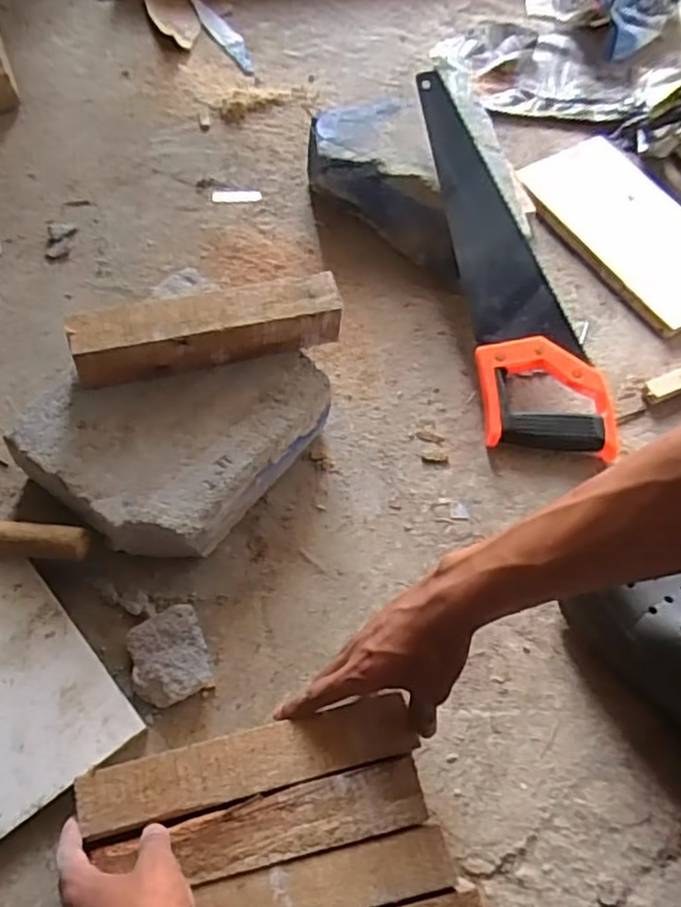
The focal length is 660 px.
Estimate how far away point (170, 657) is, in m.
0.528
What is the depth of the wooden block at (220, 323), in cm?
57.3
